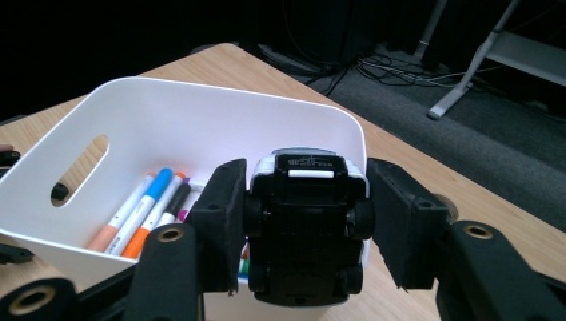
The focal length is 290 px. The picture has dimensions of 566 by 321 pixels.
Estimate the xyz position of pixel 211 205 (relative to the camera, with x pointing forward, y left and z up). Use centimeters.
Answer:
(7.4, 1.8, -1.1)

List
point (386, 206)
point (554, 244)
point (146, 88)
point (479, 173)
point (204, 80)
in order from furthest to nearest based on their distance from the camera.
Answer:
1. point (479, 173)
2. point (204, 80)
3. point (554, 244)
4. point (146, 88)
5. point (386, 206)

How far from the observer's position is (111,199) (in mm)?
314

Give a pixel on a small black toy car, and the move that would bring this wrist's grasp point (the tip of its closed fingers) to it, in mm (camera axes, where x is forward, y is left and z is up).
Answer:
(307,226), offset (-19, 1, -15)

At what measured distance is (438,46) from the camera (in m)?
1.899

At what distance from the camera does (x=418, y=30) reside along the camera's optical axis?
6.645 feet

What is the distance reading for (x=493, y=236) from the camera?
0.065 m

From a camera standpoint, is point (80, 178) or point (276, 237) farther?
point (80, 178)

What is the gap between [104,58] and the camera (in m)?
1.413

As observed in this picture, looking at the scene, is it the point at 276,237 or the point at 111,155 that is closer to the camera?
the point at 276,237

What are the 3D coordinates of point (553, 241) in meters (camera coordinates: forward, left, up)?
(0.381, -0.358, -0.107)

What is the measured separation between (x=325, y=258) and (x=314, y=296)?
16 mm

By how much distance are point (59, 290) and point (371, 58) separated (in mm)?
2212

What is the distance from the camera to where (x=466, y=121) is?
5.429ft

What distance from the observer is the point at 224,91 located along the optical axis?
29.2 centimetres

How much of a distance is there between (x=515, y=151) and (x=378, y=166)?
1850mm

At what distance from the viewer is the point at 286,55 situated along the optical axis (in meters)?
1.780

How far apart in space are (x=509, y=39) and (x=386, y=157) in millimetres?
1791
